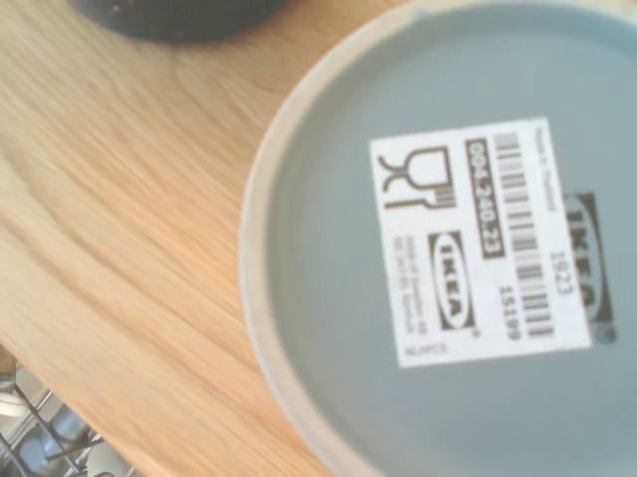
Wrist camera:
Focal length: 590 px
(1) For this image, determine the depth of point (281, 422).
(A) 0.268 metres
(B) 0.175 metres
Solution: B
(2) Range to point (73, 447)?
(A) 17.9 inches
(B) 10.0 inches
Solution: A
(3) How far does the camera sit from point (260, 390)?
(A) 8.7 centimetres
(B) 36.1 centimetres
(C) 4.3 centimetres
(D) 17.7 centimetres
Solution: D
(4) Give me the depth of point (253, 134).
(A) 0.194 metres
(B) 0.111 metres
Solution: A
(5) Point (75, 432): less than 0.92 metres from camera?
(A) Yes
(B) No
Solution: A
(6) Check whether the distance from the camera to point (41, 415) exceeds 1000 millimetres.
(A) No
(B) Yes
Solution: A
